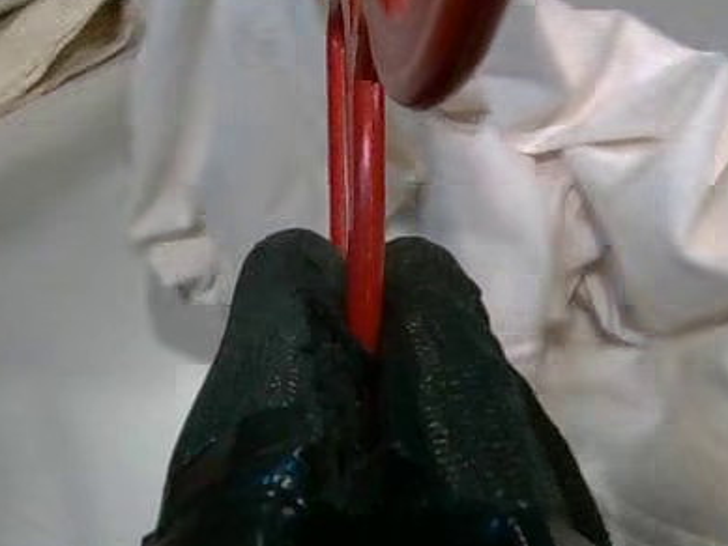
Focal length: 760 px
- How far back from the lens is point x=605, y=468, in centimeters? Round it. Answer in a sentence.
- From the lens, point x=605, y=468 is about 20 cm away.
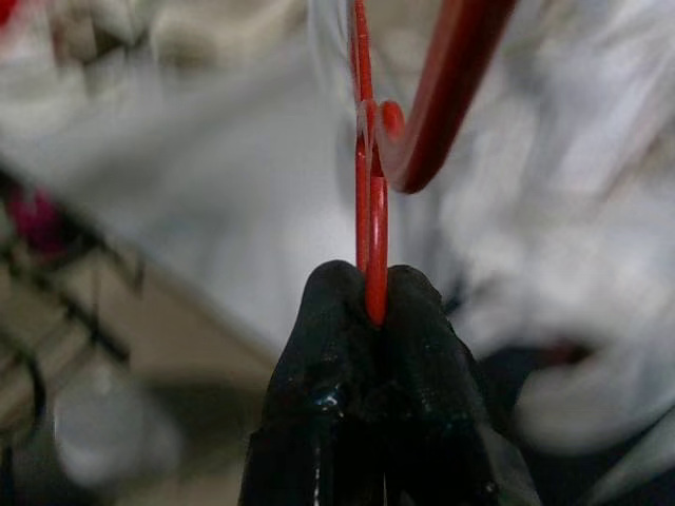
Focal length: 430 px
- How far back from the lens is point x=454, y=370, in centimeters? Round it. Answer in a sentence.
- From the lens, point x=454, y=370 is about 6 cm away.
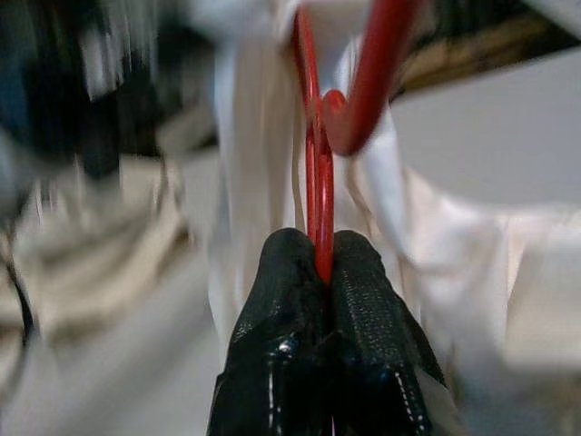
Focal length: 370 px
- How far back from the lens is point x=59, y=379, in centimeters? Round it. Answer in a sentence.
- From the lens, point x=59, y=379 is about 41 cm away.
